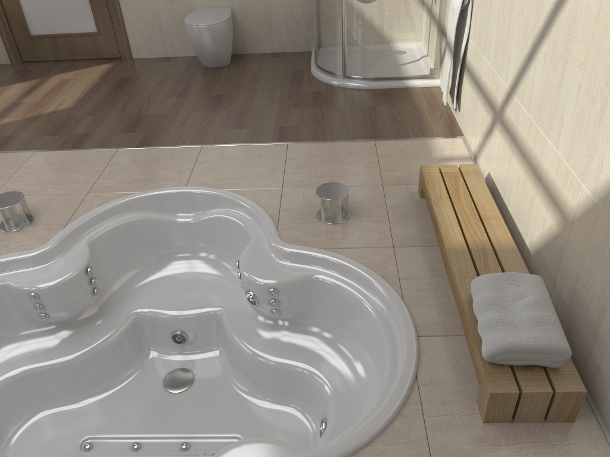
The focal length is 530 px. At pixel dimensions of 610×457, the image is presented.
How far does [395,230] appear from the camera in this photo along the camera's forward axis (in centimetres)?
231

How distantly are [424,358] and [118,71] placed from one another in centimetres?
358

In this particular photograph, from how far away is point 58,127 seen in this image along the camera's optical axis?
134 inches

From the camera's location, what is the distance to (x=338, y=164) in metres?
2.82

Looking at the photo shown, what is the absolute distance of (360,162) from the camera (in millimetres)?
2818

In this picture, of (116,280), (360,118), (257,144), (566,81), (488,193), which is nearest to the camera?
(566,81)

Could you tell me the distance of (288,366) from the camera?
2.24 meters

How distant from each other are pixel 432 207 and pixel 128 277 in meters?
1.55

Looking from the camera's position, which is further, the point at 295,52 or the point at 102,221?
the point at 295,52

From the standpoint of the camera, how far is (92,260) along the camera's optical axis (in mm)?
2401

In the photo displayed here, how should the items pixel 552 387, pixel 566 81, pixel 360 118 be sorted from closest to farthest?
pixel 552 387 < pixel 566 81 < pixel 360 118

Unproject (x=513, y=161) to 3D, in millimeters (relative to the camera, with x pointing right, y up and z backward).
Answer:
(872, 281, -2213)

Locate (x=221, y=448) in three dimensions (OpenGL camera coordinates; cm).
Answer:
(-35, -92, -222)

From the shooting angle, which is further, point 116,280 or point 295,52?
point 295,52

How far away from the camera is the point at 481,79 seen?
265 centimetres

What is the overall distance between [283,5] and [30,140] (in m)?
2.19

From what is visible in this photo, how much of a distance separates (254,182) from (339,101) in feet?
3.70

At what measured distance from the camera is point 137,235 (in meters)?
2.65

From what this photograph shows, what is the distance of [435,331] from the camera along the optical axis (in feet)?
5.96

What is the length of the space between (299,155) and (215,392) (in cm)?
132

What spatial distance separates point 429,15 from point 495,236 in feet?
6.50

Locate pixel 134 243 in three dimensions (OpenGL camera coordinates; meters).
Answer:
(-0.86, -0.07, -2.66)

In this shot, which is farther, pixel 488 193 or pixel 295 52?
pixel 295 52
